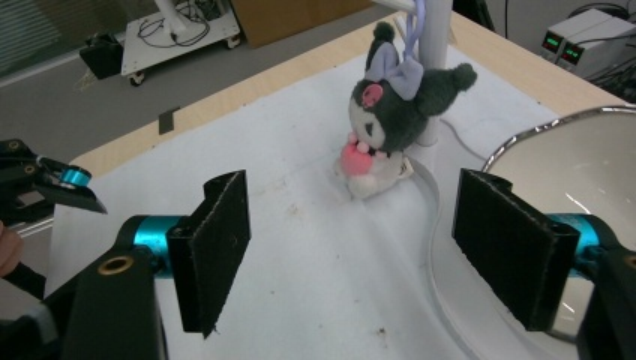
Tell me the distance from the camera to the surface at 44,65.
2130mm.
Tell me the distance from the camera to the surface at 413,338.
217mm.
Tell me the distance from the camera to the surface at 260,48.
1691mm.
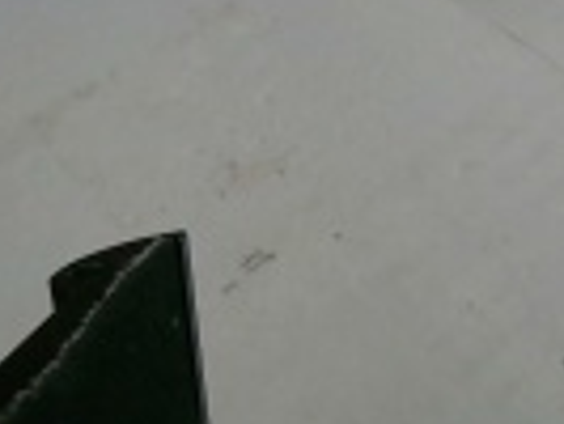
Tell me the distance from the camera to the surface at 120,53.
309mm.
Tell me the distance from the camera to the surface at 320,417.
202mm.
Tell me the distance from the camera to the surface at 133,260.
90mm.
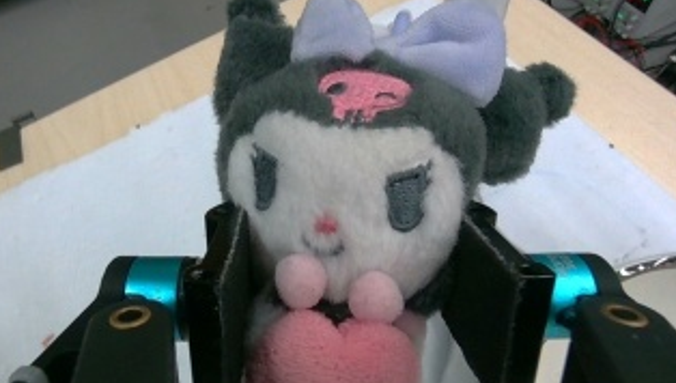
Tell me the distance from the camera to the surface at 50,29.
1433mm.
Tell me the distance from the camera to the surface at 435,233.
86mm.
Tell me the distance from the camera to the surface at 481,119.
93mm.
